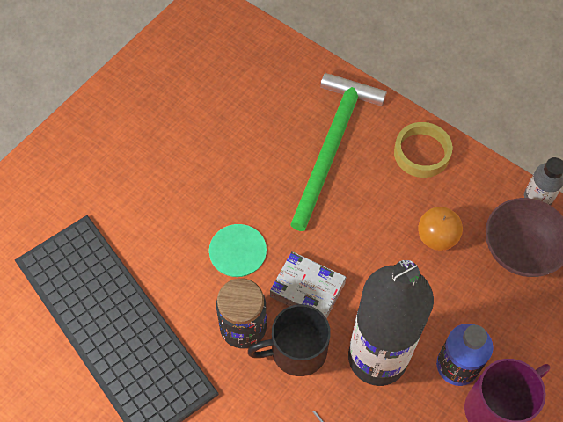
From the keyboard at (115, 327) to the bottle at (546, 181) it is 2 feet.
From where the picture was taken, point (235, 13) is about 5 feet away.
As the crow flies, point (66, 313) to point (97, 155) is 1 foot.
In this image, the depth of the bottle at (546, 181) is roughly 4 feet.
